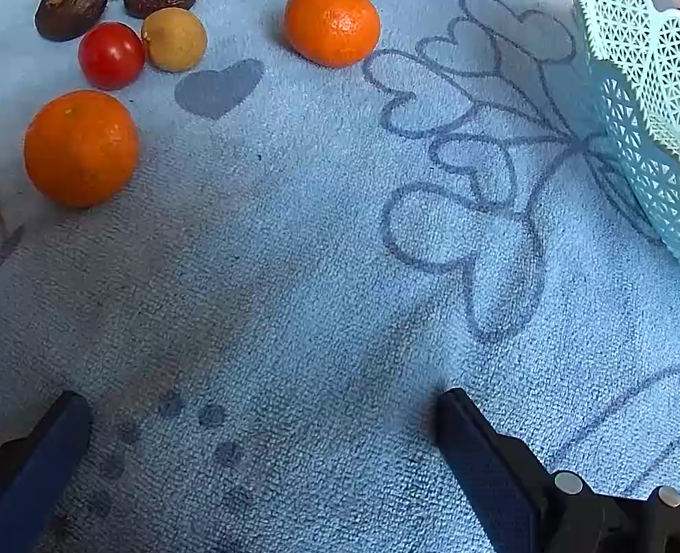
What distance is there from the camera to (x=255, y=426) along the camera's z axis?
95 mm

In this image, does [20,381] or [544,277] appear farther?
[544,277]

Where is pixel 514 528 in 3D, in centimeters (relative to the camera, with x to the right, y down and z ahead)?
(3.7, 4.9, 6.8)

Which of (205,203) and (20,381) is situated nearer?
(20,381)

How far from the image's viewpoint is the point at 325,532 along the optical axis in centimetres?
8.8

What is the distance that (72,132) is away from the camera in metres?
0.096

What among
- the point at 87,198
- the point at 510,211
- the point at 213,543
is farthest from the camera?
the point at 510,211

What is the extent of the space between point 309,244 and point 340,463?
0.194ft

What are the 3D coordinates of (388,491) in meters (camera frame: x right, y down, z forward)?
(0.014, 0.052, 0.094)

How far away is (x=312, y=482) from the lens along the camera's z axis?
0.092m

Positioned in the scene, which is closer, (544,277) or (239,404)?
(239,404)

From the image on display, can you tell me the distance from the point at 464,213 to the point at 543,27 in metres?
0.159

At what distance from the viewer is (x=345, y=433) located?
9.8cm

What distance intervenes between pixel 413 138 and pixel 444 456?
101mm

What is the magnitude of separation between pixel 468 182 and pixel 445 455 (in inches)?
3.37

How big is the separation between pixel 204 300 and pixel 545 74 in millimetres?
185

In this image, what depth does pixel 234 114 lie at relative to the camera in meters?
0.134

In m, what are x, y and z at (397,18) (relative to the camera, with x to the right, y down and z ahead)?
(0.033, -0.120, 0.172)

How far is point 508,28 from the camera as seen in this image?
184mm

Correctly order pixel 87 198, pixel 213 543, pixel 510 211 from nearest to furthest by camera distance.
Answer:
pixel 213 543
pixel 87 198
pixel 510 211

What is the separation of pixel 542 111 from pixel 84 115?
17.5cm

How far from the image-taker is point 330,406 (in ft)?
0.328

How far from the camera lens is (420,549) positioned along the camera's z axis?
3.51 inches
